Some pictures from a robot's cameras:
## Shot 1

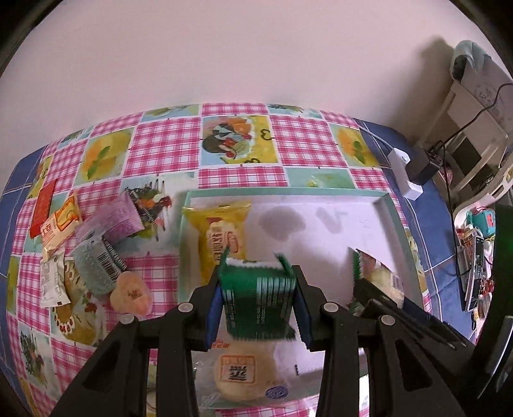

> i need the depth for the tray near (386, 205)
25.6 cm.
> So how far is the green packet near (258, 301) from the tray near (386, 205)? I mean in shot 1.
26.4 cm.
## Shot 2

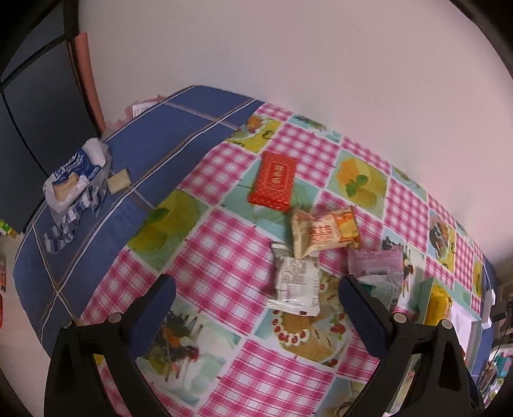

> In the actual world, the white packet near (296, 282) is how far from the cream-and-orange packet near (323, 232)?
6.6 cm.
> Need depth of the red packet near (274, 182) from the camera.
28.4 cm.
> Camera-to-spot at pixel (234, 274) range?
22.5 cm.
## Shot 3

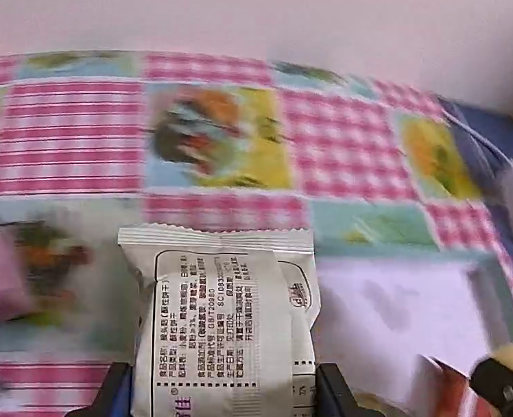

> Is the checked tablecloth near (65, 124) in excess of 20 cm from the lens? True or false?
True.
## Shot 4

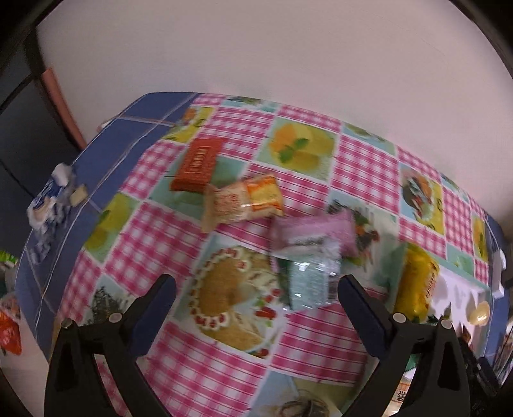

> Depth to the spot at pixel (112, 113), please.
57.5 cm.
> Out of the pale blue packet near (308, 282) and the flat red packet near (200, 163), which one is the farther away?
The flat red packet.
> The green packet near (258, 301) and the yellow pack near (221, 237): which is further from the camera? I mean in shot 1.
The yellow pack.
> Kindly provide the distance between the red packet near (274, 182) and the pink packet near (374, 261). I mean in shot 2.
18.1 cm.
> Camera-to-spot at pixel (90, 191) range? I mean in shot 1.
22.8 cm.
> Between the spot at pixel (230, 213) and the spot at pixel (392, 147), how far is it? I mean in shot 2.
36.5 cm.
